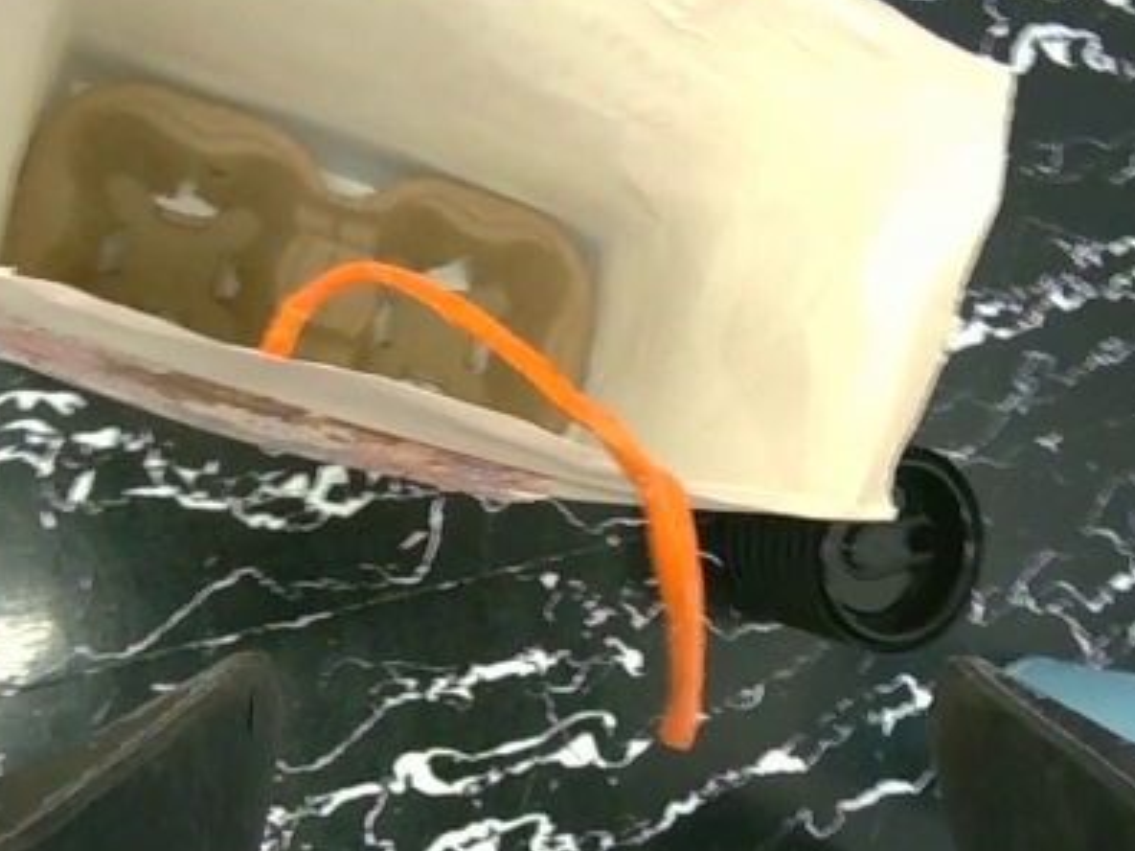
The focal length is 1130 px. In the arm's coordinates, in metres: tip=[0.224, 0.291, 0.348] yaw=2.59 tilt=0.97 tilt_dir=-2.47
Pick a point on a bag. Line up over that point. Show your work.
Bag: at (510, 10)
Going straight down, the gripper lands at: (244, 587)
Error right in the image: about 0.043 m
Error up in the image: about 0.161 m
Image right, in the arm's axes = (cos(yaw), sin(yaw)) = (cos(2.59), sin(2.59)) = (-0.852, 0.524)
Image up, in the arm's axes = (-sin(yaw), cos(yaw)) = (-0.524, -0.852)
Move = error right * image right + error up * image up = 0.043 * (-0.852, 0.524) + 0.161 * (-0.524, -0.852) = (-0.121, -0.115) m
New position = tip + move = (0.224, 0.291) + (-0.121, -0.115) = (0.103, 0.176) m
Distance to move = sqrt((-0.121)^2 + (-0.115)^2) = 0.167 m
Lined up before moving (within 0.02 m)? 0.167 >= 0.02, so no
